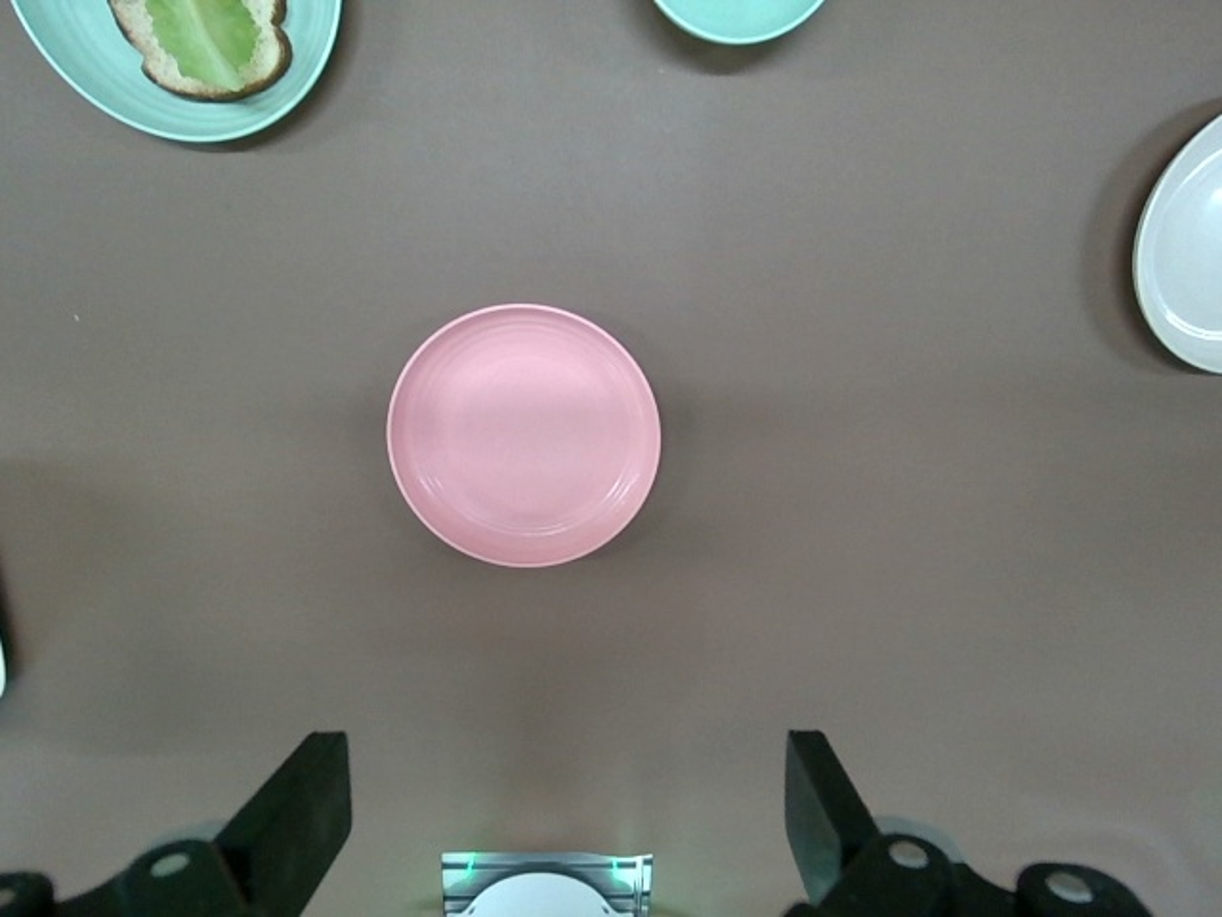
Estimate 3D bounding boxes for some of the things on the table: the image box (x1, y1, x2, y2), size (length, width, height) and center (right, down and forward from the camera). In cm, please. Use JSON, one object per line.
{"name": "pink plate", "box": [388, 304, 661, 567], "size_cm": [19.5, 19.3, 1.8], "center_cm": [-6.4, -1.5, 55.9]}

